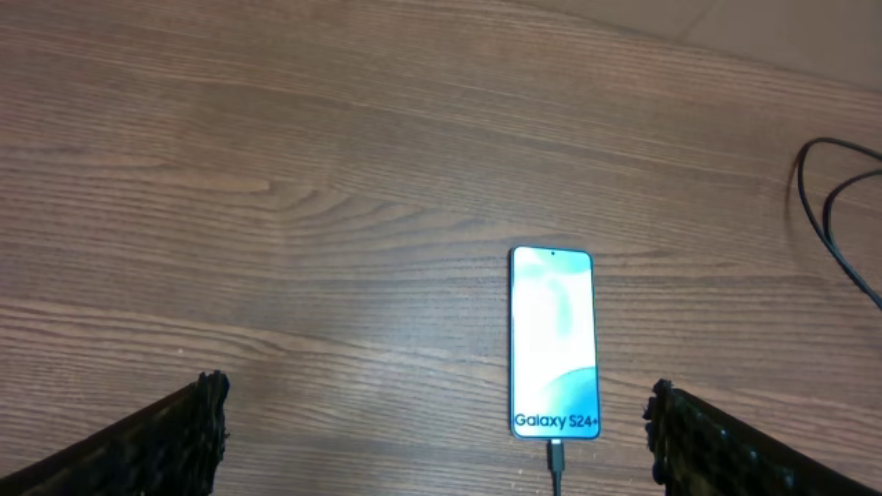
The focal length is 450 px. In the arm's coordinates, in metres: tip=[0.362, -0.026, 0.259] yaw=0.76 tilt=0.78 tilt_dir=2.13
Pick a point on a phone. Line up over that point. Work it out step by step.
Phone: at (556, 378)
Going straight down, the gripper lands at: (372, 393)
Gap right in the image: about 0.147 m
Gap up in the image: about 0.012 m
Image right, in the arm's axes = (cos(yaw), sin(yaw)) = (cos(0.76), sin(0.76)) = (0.725, 0.689)
Image up, in the arm's axes = (-sin(yaw), cos(yaw)) = (-0.689, 0.725)
Move = gap right * image right + gap up * image up = 0.147 * (0.725, 0.689) + 0.012 * (-0.689, 0.725) = (0.098, 0.110) m
Goal = tip + move = (0.362, -0.026) + (0.098, 0.110) = (0.460, 0.084) m
Length of the move = sqrt(0.098^2 + 0.110^2) = 0.147 m
Lined up already (within 0.02 m)? 0.147 >= 0.02, so no
